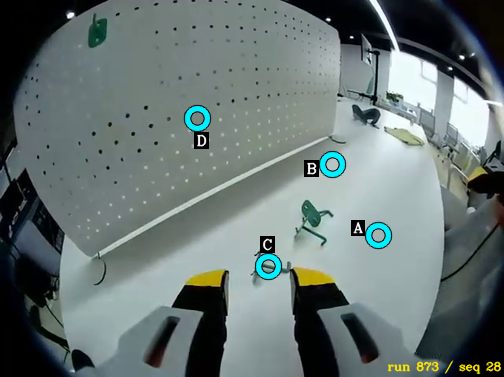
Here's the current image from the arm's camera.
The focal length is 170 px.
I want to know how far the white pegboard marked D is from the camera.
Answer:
Judging by eye, the white pegboard marked D is 8 inches from the camera.
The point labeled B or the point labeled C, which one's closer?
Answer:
Of the point labeled C and the point labeled B, nearest the camera position is the point labeled C.
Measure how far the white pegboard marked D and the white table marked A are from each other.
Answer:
A string stretched from the white pegboard marked D to the white table marked A would measure 13 inches.
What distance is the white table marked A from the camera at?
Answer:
The white table marked A lies at roughly 8 inches from the camera.
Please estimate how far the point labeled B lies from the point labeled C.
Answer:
The estimated distance from the point labeled C to the point labeled B is 11 inches.
